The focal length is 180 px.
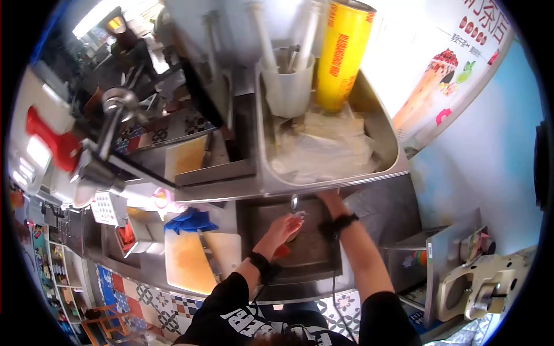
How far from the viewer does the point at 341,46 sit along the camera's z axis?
0.243 meters

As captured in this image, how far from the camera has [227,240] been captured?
0.646 m

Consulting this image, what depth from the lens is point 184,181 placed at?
0.382 metres

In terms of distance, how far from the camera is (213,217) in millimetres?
699

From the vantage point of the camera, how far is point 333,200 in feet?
1.485

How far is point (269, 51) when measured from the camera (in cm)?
30.6

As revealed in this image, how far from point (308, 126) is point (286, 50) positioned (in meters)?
0.183

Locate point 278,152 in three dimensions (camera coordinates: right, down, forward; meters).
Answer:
(-0.001, -0.029, 0.375)

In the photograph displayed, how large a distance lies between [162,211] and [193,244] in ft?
0.632

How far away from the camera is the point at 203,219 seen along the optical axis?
2.282ft

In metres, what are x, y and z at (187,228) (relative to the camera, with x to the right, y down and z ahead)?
(-0.403, 0.271, 0.670)

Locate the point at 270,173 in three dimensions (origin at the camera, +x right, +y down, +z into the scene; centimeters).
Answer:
(-1.4, 1.1, 26.4)

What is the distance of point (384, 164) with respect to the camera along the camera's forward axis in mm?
315

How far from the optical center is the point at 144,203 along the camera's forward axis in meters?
0.596

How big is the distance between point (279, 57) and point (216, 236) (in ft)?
2.185
